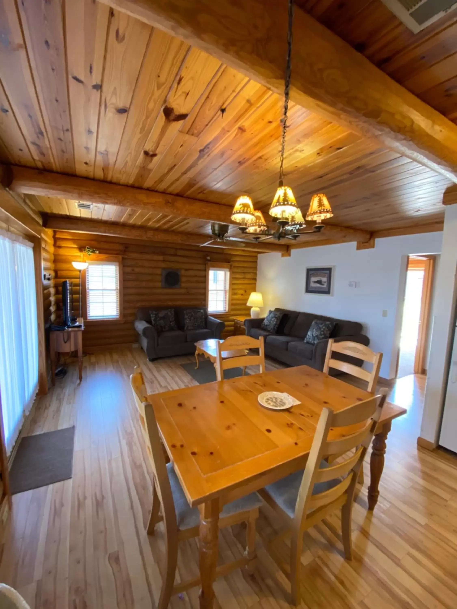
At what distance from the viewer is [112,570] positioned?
136 cm

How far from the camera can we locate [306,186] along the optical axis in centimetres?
238

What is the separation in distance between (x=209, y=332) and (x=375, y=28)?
473 centimetres

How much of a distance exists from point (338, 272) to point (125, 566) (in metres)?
4.83

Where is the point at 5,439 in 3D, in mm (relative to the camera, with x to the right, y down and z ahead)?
(-1639, 989, 1845)

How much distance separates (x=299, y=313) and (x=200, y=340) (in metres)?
2.17

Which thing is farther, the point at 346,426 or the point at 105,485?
the point at 105,485

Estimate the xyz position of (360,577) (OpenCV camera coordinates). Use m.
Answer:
(0.72, 1.48, 1.36)

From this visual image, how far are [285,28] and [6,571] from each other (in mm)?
2821

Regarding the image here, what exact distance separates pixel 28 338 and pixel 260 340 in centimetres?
268

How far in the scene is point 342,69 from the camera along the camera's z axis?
1020mm

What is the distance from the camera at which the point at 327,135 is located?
1538mm

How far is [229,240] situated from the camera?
11.3 feet

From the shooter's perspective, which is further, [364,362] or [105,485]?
[364,362]

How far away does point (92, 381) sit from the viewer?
3762mm

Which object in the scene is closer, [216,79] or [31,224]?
[216,79]

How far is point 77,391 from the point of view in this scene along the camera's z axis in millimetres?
3410

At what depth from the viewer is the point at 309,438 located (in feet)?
4.15

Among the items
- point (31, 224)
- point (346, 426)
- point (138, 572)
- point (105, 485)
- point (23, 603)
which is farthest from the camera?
point (31, 224)

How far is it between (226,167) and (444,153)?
4.59ft

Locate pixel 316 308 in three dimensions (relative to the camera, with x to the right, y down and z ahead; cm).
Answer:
(185, 9, 529)

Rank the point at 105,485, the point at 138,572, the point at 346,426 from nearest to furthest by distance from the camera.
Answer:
the point at 346,426, the point at 138,572, the point at 105,485

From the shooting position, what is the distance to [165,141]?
1.68 metres
